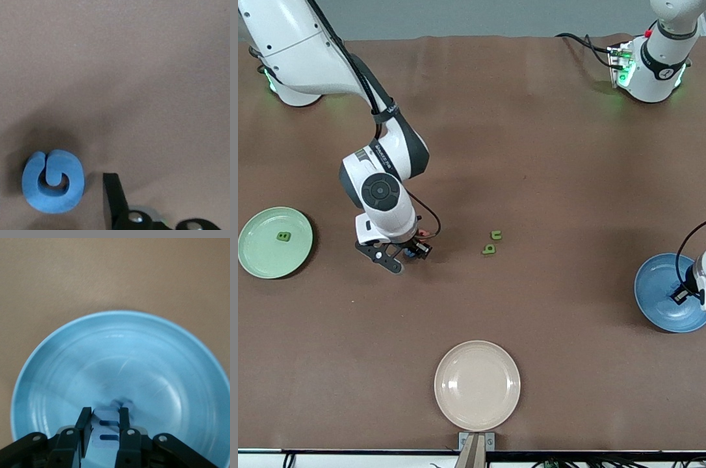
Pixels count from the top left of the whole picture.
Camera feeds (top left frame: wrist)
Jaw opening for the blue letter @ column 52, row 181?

~1.3 in

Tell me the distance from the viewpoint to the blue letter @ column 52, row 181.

~6.3 in

